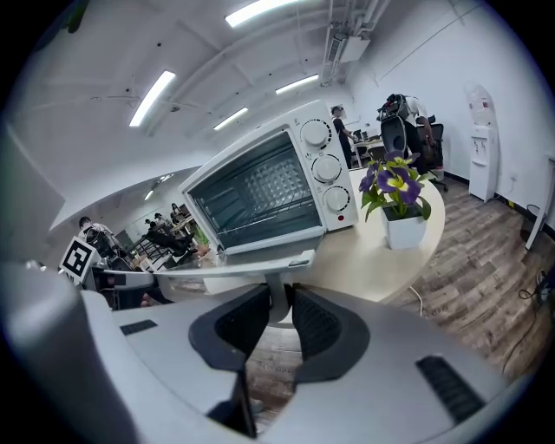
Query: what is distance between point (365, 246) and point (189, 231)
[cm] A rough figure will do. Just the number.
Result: 358
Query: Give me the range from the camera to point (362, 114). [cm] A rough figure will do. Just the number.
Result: 311
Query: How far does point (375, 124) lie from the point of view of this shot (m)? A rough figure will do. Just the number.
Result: 2.71
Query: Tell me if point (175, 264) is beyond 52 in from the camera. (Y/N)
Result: Y
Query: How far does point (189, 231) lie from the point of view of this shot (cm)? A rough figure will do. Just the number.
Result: 286
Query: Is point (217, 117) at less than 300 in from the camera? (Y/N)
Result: Y
